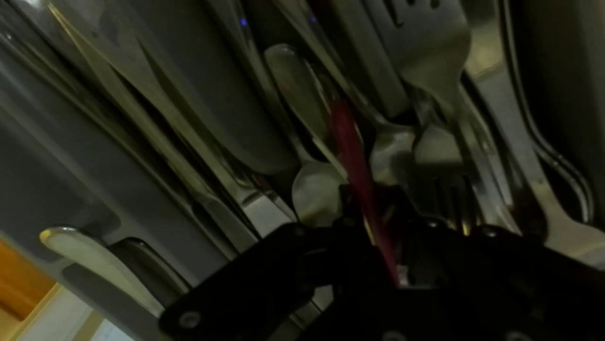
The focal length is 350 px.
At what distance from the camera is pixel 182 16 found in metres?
0.127

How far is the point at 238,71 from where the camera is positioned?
148mm

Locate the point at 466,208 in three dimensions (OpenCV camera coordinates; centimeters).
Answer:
(7.2, 1.6, 15.4)

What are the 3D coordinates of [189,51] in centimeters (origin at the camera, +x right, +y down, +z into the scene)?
(-4.2, -4.4, 12.6)

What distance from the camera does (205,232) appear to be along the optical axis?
0.611 ft

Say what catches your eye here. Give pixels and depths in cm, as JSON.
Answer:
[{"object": "slim purple spoon", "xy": [352, 146], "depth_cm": 15.0}]

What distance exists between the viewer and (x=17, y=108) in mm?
134

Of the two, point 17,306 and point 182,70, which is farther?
point 17,306

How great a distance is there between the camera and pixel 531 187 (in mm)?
145

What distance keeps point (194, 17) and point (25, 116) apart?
7.6 cm

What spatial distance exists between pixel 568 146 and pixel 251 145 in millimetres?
127

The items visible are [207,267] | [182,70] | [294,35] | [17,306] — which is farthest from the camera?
[17,306]

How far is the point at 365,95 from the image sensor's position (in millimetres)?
139

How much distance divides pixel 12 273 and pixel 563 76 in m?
2.309

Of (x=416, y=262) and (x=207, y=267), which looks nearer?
(x=416, y=262)

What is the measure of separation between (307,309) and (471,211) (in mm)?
114

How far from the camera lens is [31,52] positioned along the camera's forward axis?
139 millimetres

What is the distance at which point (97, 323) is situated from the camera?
1.357 metres
